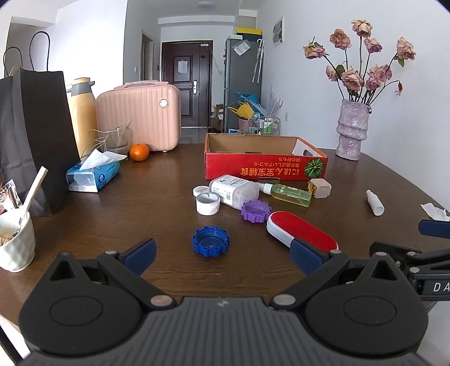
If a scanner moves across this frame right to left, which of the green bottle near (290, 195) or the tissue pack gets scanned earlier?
The green bottle.
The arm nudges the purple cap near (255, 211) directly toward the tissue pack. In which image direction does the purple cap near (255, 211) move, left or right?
Left.
